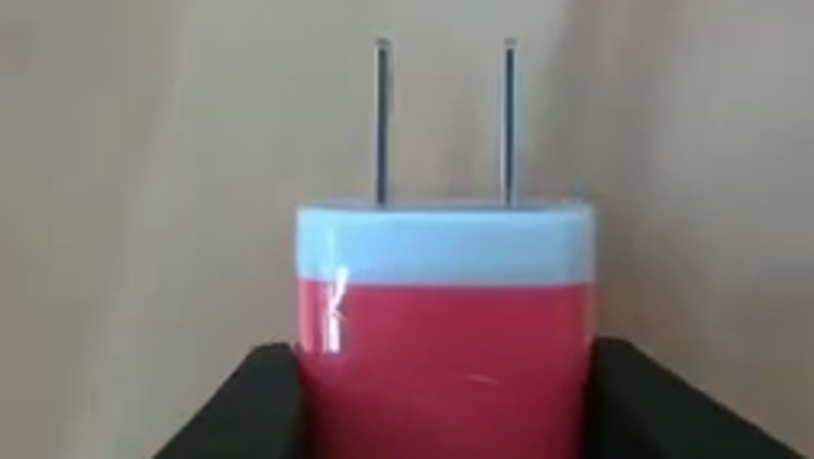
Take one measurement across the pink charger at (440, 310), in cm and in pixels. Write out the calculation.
Actual span ≈ 2.6 cm
Endpoints: (298, 310), (589, 310)
Span in the image = 589 − 298 = 291 px
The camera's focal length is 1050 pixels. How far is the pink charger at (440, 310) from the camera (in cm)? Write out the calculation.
Depth = focal length × actual span / span in the image = 1050 × 2.6 / 291 = 9.4 cm
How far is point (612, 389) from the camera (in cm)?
9.2
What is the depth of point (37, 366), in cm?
12.1
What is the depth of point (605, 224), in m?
0.118
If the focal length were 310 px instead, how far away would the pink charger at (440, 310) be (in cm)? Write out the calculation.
Depth = focal length × actual span / span in the image = 310 × 2.6 / 291 = 2.8 cm
